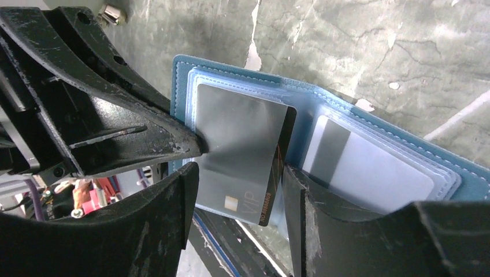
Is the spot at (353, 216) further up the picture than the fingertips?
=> no
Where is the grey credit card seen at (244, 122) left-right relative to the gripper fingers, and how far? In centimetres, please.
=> 0.3 centimeters to the right
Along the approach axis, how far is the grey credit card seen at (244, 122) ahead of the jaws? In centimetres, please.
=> 0.6 centimeters
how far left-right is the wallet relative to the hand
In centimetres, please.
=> 1.5 centimeters to the right
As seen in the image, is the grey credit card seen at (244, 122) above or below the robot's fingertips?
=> above
